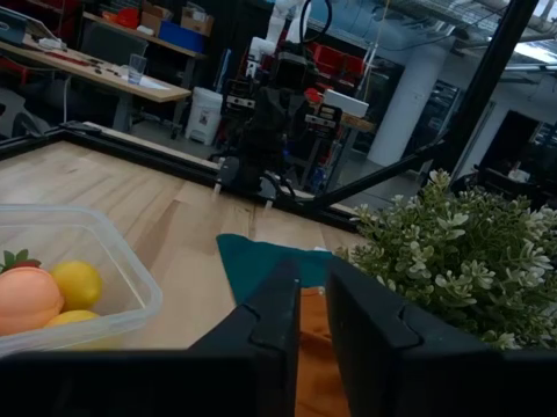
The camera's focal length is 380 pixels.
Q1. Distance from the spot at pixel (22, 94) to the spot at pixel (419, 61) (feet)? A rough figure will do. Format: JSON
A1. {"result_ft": 16}

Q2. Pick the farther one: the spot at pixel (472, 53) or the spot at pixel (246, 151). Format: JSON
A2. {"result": "spot at pixel (472, 53)"}

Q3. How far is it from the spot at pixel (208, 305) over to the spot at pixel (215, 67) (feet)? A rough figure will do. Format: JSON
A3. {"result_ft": 16}

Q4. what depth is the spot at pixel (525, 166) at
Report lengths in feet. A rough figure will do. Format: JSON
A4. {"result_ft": 17}

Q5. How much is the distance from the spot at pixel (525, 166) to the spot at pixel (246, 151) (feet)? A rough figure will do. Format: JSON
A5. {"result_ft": 18}

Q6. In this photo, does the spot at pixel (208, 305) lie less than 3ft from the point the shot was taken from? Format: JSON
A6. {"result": true}

